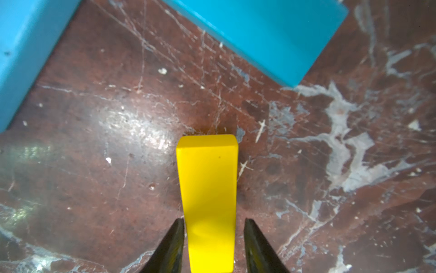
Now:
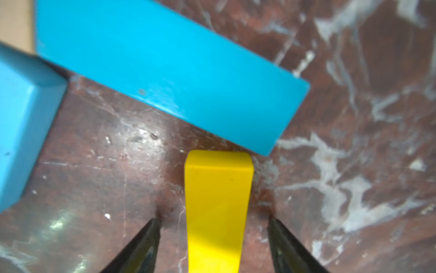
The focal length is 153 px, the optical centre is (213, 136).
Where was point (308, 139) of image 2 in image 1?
[327, 87]
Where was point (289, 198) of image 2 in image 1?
[300, 151]
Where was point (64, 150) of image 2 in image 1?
[70, 73]
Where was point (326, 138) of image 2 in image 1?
[342, 88]
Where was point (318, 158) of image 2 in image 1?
[332, 109]
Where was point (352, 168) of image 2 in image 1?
[360, 123]
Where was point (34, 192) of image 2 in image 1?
[25, 123]
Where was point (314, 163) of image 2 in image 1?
[328, 114]
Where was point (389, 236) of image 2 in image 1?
[380, 197]
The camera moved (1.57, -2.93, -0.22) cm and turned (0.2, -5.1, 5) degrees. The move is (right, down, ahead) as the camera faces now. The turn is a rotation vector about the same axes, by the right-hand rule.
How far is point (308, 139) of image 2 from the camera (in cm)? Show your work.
In image 1: (327, 87)
Lens distortion: small
Corrected for the turn = (327, 87) rotated by (-0.2, 5.1, -5) degrees = (344, 73)
Disparity in y = 73 - 139 = -66 px
Pixels from centre = 73 - 136 = -63 px
Depth = (focal length · move down - pixels from centre · move ahead) / disparity = (153 · (-2.93) - (-63) · (-0.22)) / (-66) = (-448.29 - 13.86) / (-66) = -462.15 / (-66) = 7.0 cm
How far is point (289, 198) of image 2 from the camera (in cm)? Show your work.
In image 1: (300, 151)
Lens distortion: small
Corrected for the turn = (300, 151) rotated by (-0.2, 5.1, -5) degrees = (320, 144)
Disparity in y = 144 - 198 = -54 px
Pixels from centre = 144 - 136 = 8 px
Depth = (focal length · move down - pixels from centre · move ahead) / disparity = (153 · (-2.93) - 8 · (-0.22)) / (-54) = (-448.29 - (-1.76)) / (-54) = -446.53 / (-54) = 8.3 cm
